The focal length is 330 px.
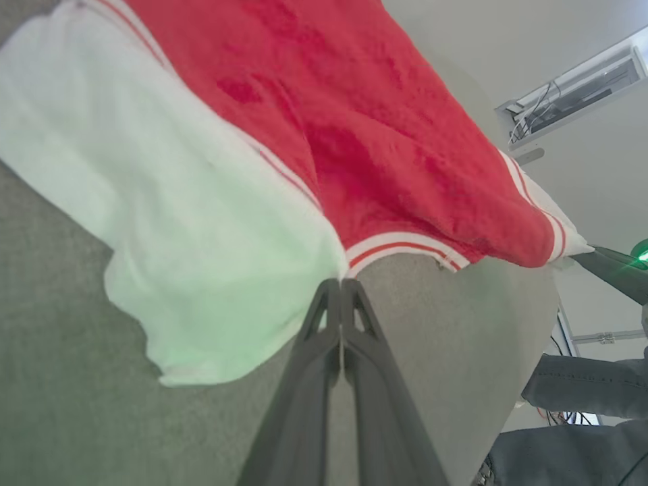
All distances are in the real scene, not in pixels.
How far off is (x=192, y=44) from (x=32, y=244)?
10.9 cm

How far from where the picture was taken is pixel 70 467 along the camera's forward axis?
0.10 meters

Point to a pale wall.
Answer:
(624, 161)

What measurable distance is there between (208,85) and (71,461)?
0.500ft

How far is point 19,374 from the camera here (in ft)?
0.33

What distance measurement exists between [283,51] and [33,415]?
193 mm

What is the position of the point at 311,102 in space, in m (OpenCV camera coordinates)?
(-0.007, -0.078, 0.183)

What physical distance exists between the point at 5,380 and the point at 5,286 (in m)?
0.03

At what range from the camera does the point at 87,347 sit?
0.11m

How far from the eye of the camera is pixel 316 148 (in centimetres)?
18.7

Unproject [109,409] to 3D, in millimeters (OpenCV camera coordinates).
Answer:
(-70, 54, 111)

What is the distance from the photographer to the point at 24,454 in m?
0.10

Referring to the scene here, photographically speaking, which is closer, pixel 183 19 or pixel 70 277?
pixel 70 277

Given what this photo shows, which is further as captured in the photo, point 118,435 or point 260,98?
point 260,98

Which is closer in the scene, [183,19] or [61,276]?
[61,276]

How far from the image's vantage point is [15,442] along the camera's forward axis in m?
0.10

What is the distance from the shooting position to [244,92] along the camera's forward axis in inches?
6.47

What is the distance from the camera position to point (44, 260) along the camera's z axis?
0.353 feet
